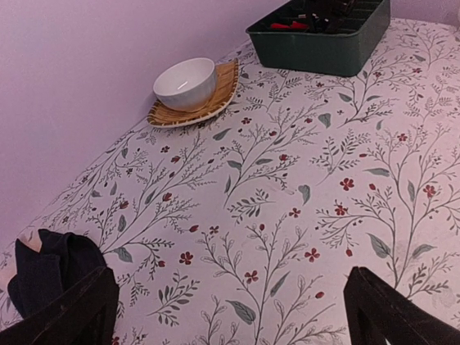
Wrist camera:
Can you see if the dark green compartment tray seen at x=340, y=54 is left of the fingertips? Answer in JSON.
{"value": false}

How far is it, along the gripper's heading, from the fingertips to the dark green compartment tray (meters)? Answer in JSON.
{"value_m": 0.375}

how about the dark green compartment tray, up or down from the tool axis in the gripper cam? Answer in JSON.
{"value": "up"}

